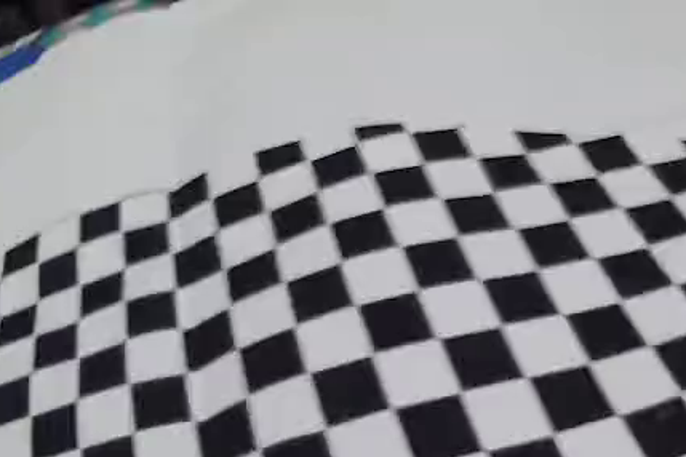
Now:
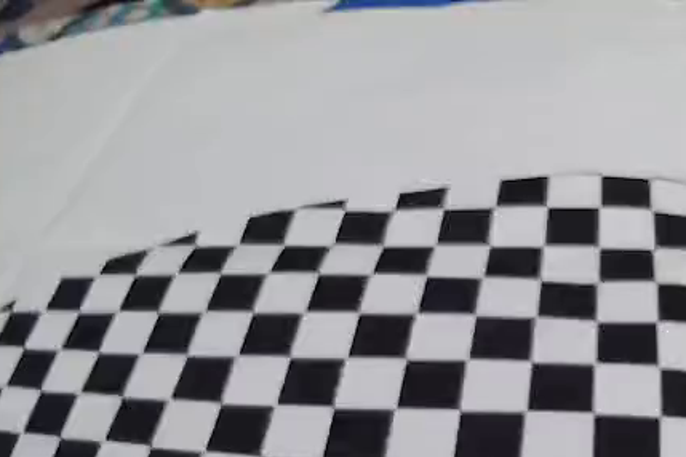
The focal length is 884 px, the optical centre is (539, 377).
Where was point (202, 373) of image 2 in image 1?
out of view
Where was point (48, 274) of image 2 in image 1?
out of view
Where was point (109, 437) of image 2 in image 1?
out of view
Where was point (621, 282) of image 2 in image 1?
[97, 313]
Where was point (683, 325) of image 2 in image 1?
[149, 335]
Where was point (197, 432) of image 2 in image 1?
out of view
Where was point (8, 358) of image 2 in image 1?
out of view
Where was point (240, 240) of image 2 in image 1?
out of view
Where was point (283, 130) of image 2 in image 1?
out of view
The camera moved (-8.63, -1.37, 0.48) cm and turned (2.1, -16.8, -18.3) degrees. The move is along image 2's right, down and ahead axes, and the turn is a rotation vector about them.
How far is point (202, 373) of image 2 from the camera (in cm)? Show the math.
In image 1: out of view, so can't triangulate
Depth ≈ 27.8 cm
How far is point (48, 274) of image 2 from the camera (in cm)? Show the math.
In image 1: out of view, so can't triangulate
Depth ≈ 31.8 cm
